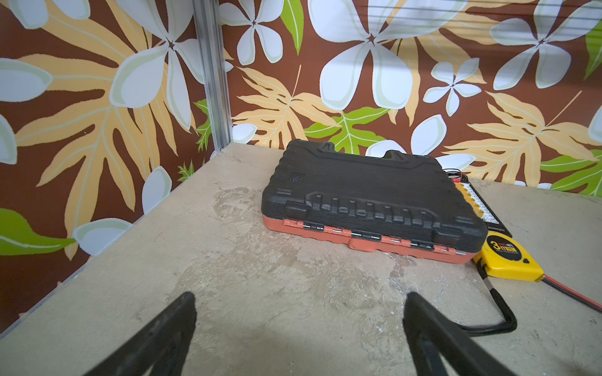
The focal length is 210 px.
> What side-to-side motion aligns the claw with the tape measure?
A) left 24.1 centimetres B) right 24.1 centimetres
B
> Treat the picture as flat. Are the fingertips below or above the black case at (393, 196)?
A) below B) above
A
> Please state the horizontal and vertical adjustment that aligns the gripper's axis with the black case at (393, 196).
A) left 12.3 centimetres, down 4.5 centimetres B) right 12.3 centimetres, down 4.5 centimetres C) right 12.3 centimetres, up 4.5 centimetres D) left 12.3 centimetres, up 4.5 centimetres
B
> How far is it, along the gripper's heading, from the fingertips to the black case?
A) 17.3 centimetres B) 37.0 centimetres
A
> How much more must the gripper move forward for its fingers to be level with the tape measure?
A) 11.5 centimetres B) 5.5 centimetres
A
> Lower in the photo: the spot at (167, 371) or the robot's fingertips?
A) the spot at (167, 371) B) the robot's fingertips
A
